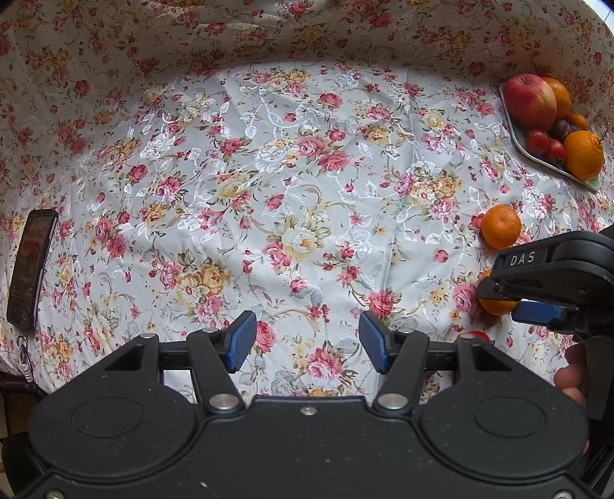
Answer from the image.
[INFO] distance from the loose mandarin at (501, 227) to the pale green tray at (515, 132): 6 inches.
[INFO] the red apple at (530, 100) ↔ the spot at (124, 167) distance: 18 inches.
[INFO] camera depth of the loose mandarin at (501, 227): 8 inches.
[INFO] the spot at (448, 223) / the spot at (411, 144) distance: 3 inches.
[INFO] farther of the spot at (261, 343) and the pale green tray at (515, 132): The pale green tray at (515, 132).
